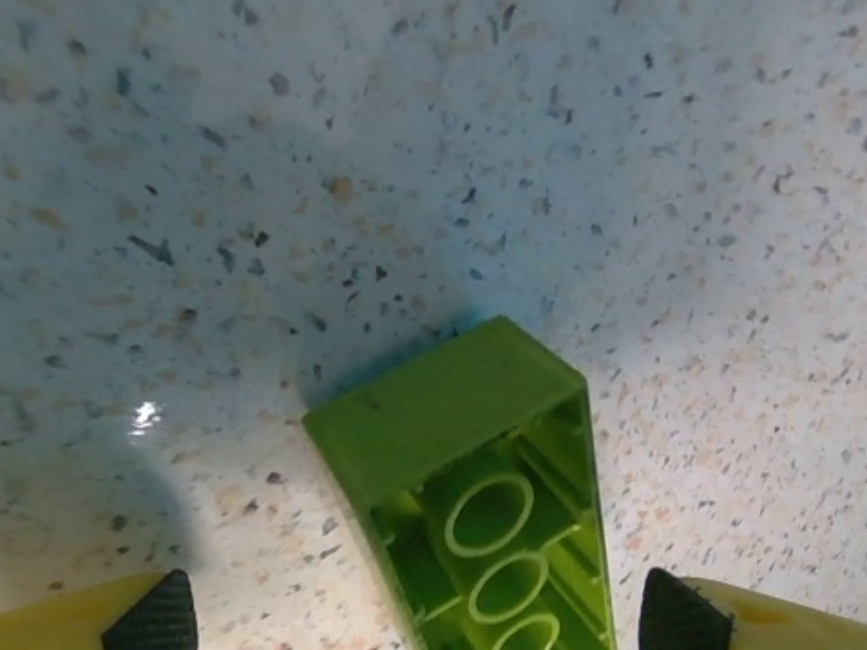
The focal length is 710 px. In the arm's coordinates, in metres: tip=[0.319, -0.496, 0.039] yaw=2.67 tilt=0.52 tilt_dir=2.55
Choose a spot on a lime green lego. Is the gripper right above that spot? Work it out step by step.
Lime green lego: at (473, 518)
Going straight down, the gripper lands at: (412, 601)
Error right in the image ≈ 0.009 m
Error up in the image ≈ 0.010 m
Image right, in the arm's axes = (cos(yaw), sin(yaw)) = (cos(2.67), sin(2.67)) = (-0.891, 0.454)
Image up, in the arm's axes = (-sin(yaw), cos(yaw)) = (-0.454, -0.891)
Move = error right × image right + error up × image up = 0.009 × (-0.891, 0.454) + 0.010 × (-0.454, -0.891) = (-0.013, -0.005) m
Target = tip + move = (0.319, -0.496) + (-0.013, -0.005) = (0.306, -0.501) m
Distance to move = √((-0.013)² + (-0.005)²) = 0.014 m
Lined up (within 0.02 m)? 0.014 < 0.02, so yes
